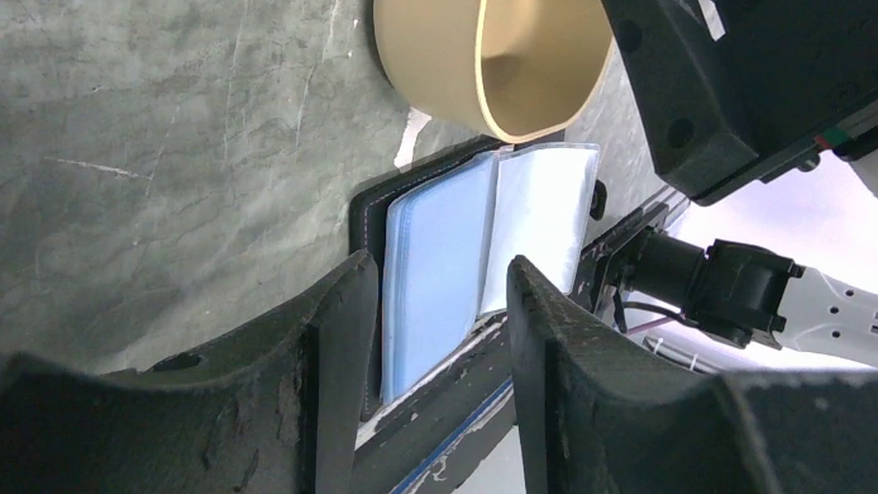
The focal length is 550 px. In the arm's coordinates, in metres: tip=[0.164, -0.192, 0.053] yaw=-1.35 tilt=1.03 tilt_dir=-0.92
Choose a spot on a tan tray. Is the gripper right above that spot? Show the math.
Tan tray: pixel (521, 37)
Going straight down, the gripper lands at: (316, 205)
Offset right in the picture ≈ 0.110 m
Offset up in the picture ≈ 0.032 m
Picture right, in the arm's axes = (cos(yaw), sin(yaw)) = (cos(-1.35), sin(-1.35)) = (0.219, -0.976)
Picture up, in the arm's axes = (-sin(yaw), cos(yaw)) = (0.976, 0.219)
Move = offset right × picture right + offset up × picture up = 0.110 × (0.219, -0.976) + 0.032 × (0.976, 0.219) = (0.055, -0.100) m
New position = tip + move = (0.164, -0.192) + (0.055, -0.100) = (0.219, -0.292) m
Length of the move = √(0.055² + (-0.100)²) = 0.114 m
Lined up (within 0.02 m)? 0.114 ≥ 0.02, so no
